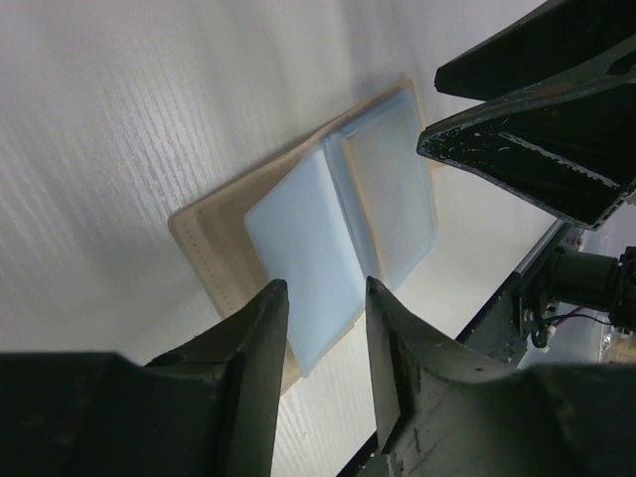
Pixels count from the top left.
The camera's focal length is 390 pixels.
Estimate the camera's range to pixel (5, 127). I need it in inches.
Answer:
About 4.1 inches
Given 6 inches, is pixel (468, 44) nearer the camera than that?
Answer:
No
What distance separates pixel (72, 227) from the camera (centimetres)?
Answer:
About 11.9 centimetres
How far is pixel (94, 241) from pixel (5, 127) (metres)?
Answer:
About 0.039 metres
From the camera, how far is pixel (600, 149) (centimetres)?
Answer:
About 14.3 centimetres
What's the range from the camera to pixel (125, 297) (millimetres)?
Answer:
About 134 millimetres
